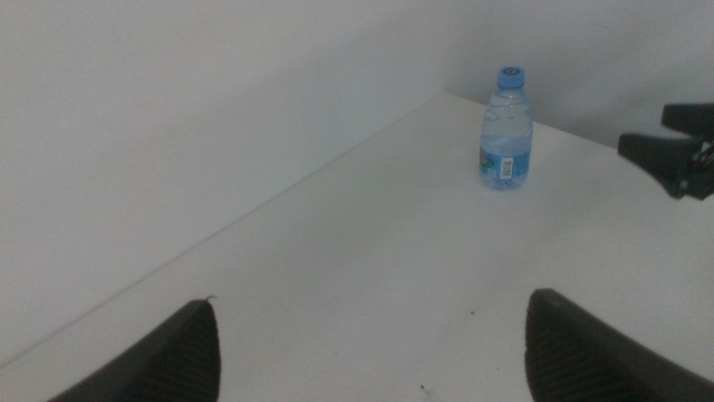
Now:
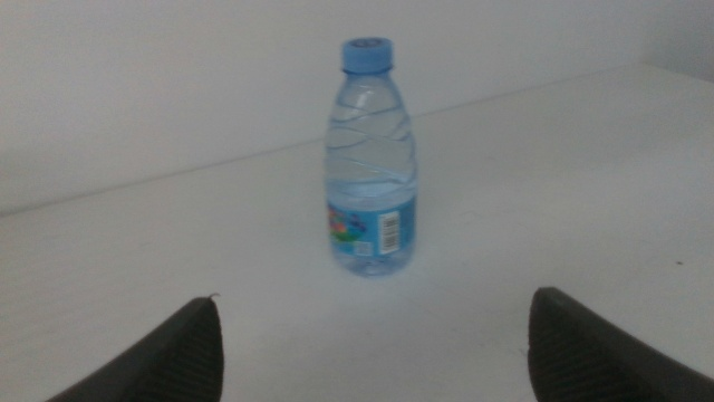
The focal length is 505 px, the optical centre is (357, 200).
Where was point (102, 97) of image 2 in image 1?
[3, 282]
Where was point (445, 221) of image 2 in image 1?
[318, 301]
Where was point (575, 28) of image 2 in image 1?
[383, 79]
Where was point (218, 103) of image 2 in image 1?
[105, 245]
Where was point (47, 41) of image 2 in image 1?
out of view
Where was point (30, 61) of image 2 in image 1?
out of view
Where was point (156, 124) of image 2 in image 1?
[57, 282]
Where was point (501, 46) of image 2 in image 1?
[329, 113]
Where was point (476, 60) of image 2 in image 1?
[312, 131]
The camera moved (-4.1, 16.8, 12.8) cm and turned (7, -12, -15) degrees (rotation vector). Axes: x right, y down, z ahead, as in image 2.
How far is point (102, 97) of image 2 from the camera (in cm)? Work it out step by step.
In image 1: (3, 282)
Lens distortion: small
Without the rotation = (3, 282) rotated by (-7, 12, 15) degrees = (122, 260)
Parallax in y = 260 - 97 = 163 px
Pixels from centre = 260 - 200 = 60 px
Depth = (focal length * move down - pixels from centre * move ahead) / parallax = (505 * 16.8 - 60 * 12.8) / 163 = (8484 - 768) / 163 = 7716 / 163 = 47.3 cm
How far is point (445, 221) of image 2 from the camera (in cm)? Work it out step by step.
In image 1: (318, 301)
Lens distortion: small
Without the rotation = (318, 301) rotated by (-7, 12, 15) degrees = (390, 367)
Parallax in y = 367 - 221 = 146 px
Pixels from centre = 367 - 200 = 167 px
Depth = (focal length * move down - pixels from centre * move ahead) / parallax = (505 * 16.8 - 167 * 12.8) / 146 = (8484 - 2137.6) / 146 = 6346.4 / 146 = 43.5 cm
